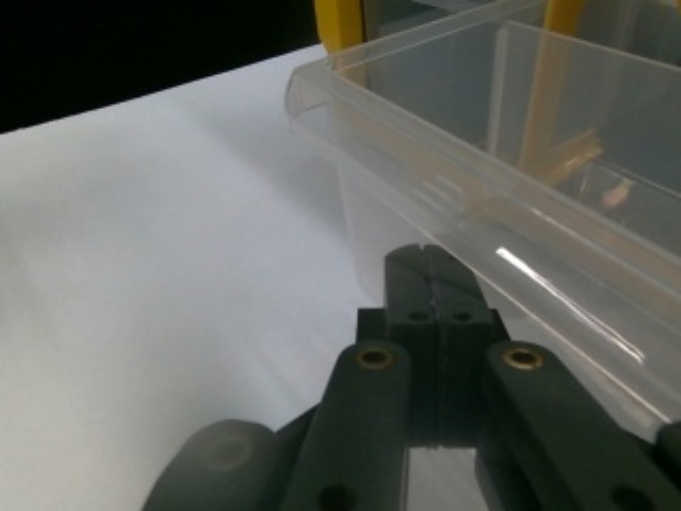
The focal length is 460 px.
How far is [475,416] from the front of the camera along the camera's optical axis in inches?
2.98

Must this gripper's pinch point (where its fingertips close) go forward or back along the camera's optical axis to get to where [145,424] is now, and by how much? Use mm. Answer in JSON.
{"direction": "forward", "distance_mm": 53}

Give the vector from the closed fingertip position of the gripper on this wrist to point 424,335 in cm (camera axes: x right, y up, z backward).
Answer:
(-0.5, -0.7, 3.3)

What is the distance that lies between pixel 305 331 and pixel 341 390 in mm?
123

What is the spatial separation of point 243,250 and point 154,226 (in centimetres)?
5.5

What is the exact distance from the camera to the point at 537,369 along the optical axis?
66 millimetres

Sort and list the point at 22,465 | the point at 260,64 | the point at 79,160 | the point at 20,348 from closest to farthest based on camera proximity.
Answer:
the point at 22,465 < the point at 20,348 < the point at 79,160 < the point at 260,64

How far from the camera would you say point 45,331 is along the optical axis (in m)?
0.201

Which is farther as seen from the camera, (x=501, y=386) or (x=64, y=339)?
(x=64, y=339)

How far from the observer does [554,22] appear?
159 millimetres

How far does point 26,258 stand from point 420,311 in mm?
227

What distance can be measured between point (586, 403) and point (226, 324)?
0.512ft

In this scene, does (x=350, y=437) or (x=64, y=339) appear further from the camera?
(x=64, y=339)

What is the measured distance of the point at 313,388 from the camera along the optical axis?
166 mm

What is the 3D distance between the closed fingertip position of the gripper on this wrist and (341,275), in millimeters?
97

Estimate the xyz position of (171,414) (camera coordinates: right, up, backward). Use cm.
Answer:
(-5.8, -5.5, -16.6)

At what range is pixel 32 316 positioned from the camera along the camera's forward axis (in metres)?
0.208

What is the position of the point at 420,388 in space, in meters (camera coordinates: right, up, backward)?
(0.014, -0.023, -0.077)

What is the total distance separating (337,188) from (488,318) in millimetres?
188

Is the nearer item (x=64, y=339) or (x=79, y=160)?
(x=64, y=339)

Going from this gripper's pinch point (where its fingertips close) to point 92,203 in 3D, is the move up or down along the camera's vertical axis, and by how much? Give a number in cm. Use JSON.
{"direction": "up", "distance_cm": 3.5}

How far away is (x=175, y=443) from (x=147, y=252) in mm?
105

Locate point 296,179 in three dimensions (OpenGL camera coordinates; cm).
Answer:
(-2.4, 4.3, -26.8)

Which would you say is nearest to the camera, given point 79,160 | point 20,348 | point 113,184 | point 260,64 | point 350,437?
point 350,437

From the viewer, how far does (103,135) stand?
0.330 meters

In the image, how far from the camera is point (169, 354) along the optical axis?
0.185 m

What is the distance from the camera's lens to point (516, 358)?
2.77 inches
